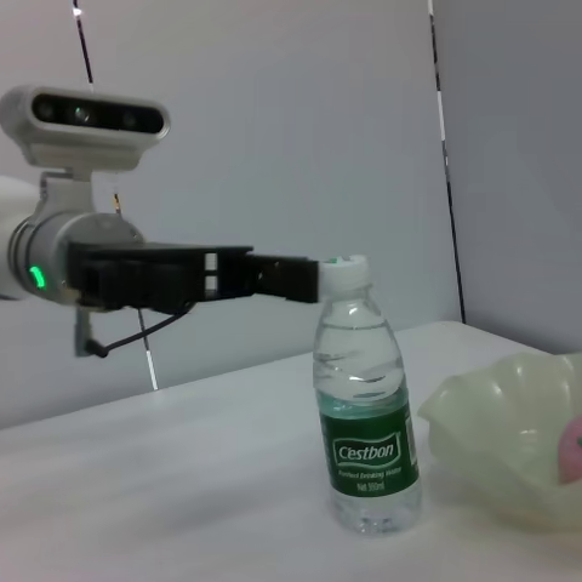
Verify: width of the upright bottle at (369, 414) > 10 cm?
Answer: No
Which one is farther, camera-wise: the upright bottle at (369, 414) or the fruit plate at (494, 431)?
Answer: fruit plate
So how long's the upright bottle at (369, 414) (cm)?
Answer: 17.9
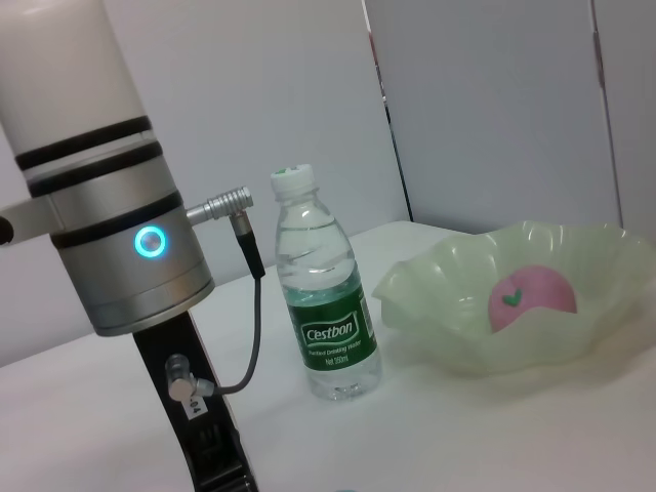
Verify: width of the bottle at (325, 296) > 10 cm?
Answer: No
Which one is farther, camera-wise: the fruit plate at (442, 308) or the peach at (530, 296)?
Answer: fruit plate
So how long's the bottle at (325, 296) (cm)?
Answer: 17.8
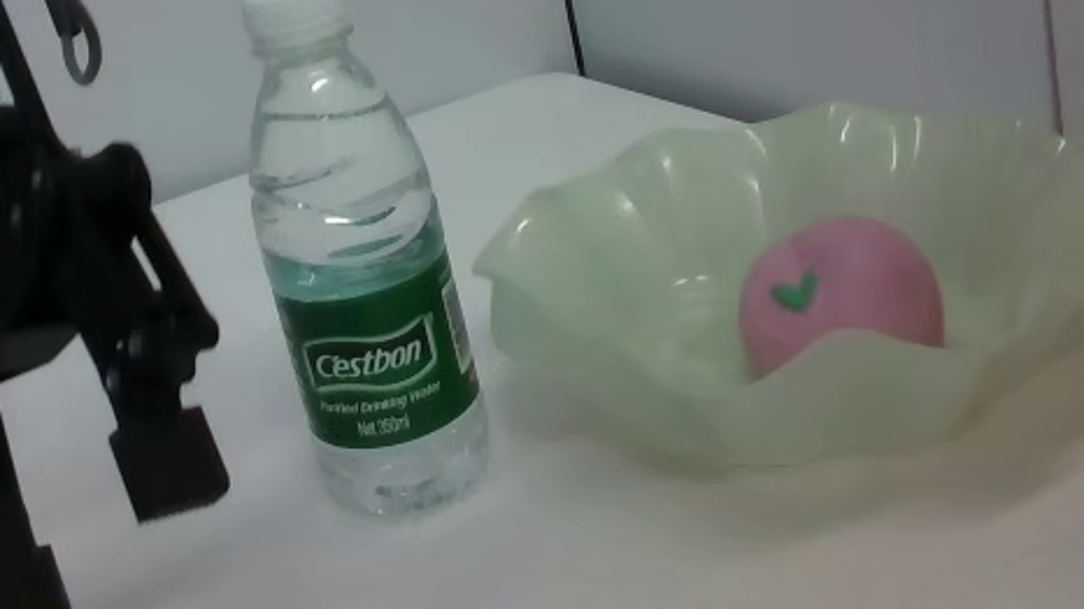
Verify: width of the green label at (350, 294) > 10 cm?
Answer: No
